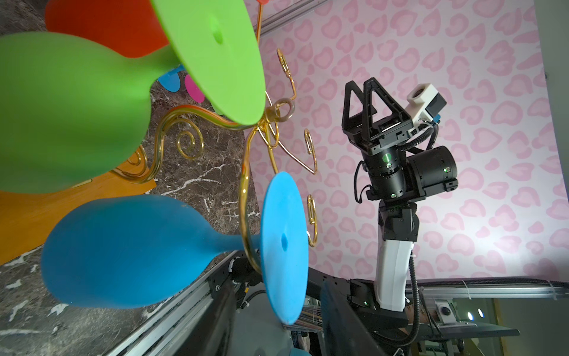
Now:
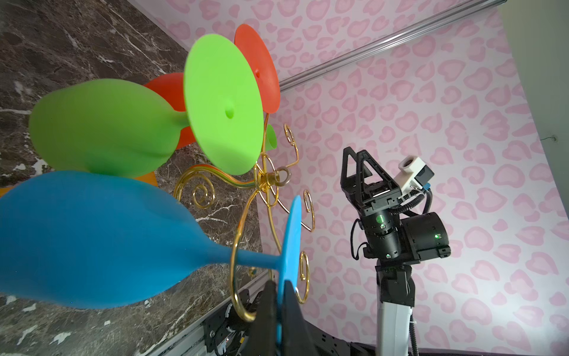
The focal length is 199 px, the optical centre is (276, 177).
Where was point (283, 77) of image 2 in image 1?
[268, 14]
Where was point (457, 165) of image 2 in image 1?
[456, 106]
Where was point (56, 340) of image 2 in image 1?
[54, 311]
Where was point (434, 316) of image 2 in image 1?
[423, 253]
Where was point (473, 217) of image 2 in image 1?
[466, 158]
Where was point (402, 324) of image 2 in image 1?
[403, 258]
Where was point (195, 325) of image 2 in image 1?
[200, 282]
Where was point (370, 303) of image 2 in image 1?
[365, 246]
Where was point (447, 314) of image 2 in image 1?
[434, 250]
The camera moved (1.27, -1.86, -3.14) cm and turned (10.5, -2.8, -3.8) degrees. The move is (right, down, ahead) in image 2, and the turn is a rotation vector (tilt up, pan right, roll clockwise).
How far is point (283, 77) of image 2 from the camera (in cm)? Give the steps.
Match in image 1: (268, 14)
Lens distortion: small, but non-square pixels can throw off triangulation
Estimated depth ≈ 87.3 cm
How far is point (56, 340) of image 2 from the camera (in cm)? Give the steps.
Match in image 1: (54, 311)
Lens distortion: small, but non-square pixels can throw off triangulation
Estimated depth ≈ 26.8 cm
